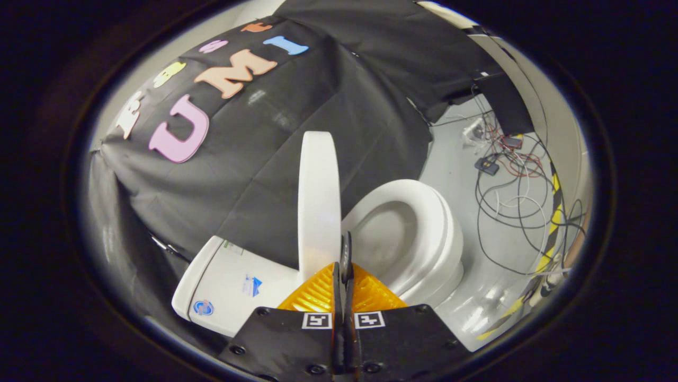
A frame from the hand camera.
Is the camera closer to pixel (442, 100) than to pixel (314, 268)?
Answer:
no
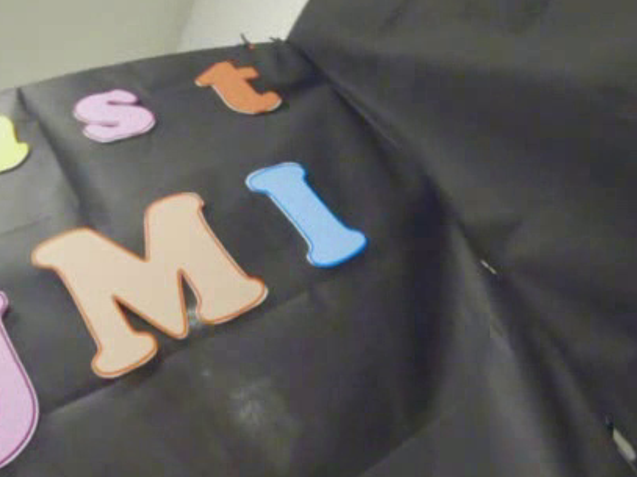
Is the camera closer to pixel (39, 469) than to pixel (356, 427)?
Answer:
yes
